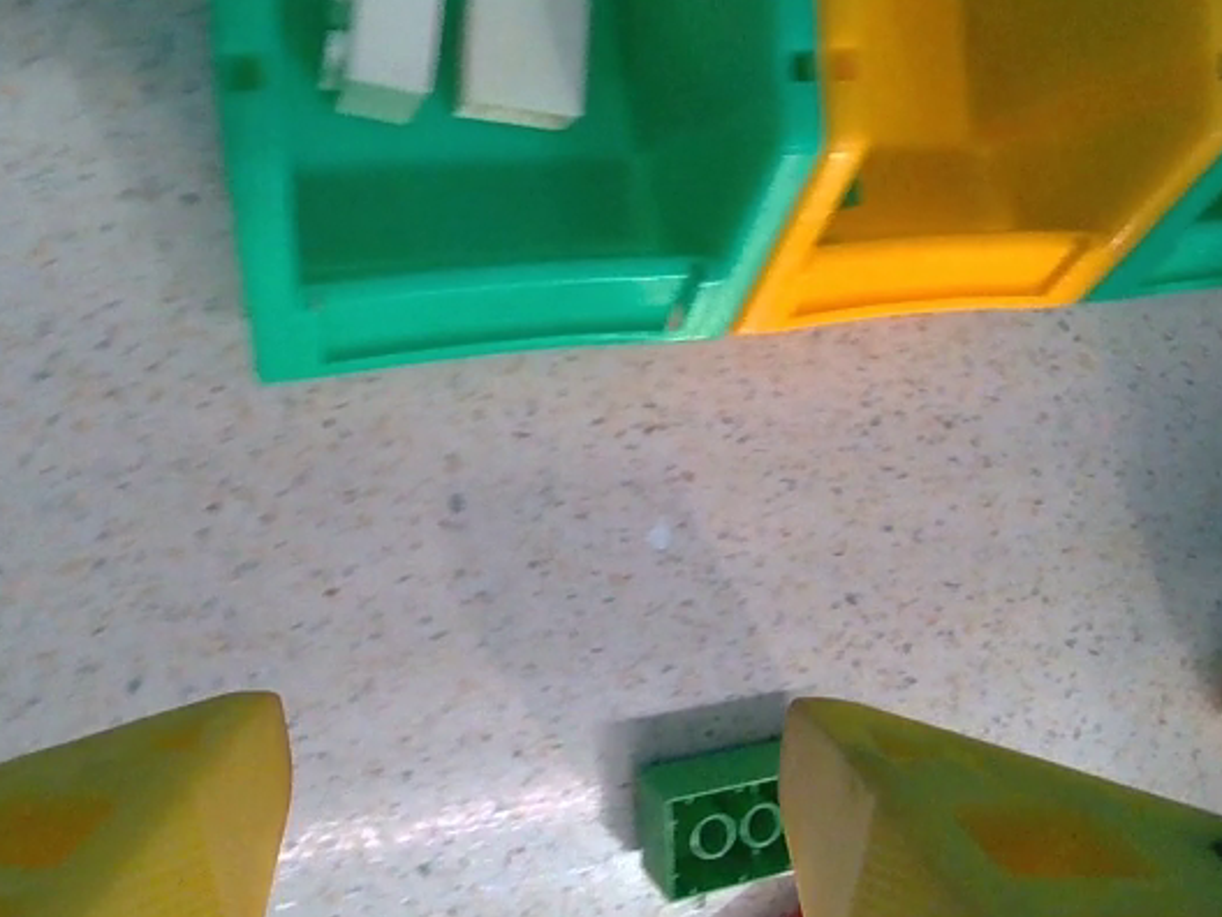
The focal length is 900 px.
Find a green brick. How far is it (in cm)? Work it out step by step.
Location: (718, 827)
Edge pixels: (702, 756), (728, 887)
Apparent size = √((728 − 702)² + (887 − 756)²) = 134 px
Actual size ≈ 3.7 cm
Distance from the camera = focal length × actual size / apparent size = 900 × 3.7 / 134 = 24.9 cm
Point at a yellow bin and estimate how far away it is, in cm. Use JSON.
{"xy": [1031, 114], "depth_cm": 27.3}
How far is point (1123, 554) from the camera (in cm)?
32.7
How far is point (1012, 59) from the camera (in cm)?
27.6
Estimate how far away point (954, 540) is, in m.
0.304
